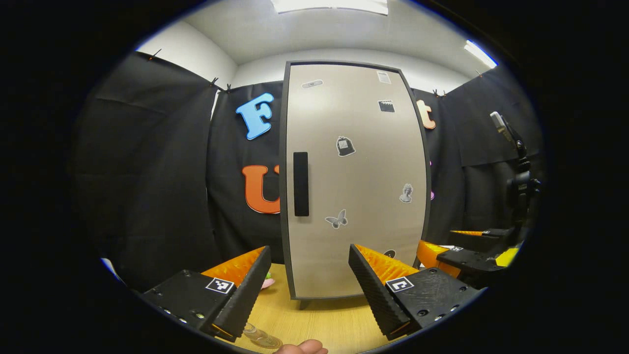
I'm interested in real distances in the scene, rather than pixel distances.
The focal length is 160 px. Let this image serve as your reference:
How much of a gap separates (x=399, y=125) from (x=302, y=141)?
238mm

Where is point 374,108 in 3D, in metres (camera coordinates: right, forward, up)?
(0.147, 0.326, 0.194)

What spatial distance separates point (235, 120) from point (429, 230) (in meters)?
1.54

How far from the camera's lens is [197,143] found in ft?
2.30

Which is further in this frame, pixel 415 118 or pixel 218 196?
pixel 218 196

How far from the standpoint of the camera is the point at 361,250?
12.9 cm

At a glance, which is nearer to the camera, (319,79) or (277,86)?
(319,79)

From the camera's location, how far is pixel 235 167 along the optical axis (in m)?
0.81

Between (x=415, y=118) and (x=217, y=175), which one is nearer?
(x=415, y=118)

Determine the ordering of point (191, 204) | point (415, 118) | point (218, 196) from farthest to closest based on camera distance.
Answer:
point (218, 196) > point (191, 204) > point (415, 118)

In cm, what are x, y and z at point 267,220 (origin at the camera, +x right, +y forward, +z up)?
(-24.6, 78.0, -24.8)

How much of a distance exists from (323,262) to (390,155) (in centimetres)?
32.1

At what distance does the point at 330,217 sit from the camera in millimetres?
322

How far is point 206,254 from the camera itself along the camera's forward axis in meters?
0.67

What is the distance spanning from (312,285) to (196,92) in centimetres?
121.5

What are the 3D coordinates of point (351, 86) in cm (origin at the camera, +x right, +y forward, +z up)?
(9.7, 33.2, 27.0)

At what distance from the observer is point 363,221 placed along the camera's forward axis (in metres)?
0.32

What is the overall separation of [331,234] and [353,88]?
0.40 m

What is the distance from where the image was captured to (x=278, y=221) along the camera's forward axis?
2.550 ft

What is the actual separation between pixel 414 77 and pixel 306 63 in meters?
1.35

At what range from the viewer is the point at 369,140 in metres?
0.32

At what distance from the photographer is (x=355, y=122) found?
327mm

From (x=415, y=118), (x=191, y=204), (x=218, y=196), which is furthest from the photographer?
(x=218, y=196)
